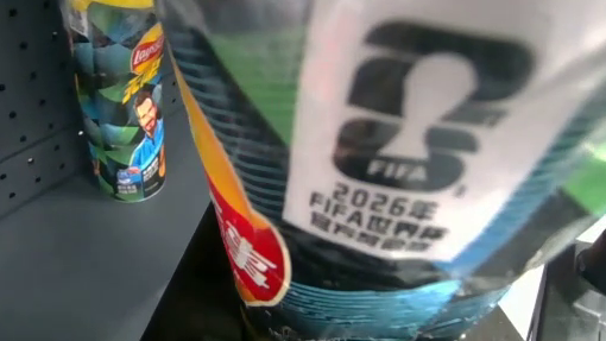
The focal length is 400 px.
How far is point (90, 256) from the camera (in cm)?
32.8
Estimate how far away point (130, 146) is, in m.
0.311
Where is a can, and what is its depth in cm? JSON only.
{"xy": [112, 25], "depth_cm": 23.4}
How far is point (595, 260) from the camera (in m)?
0.504
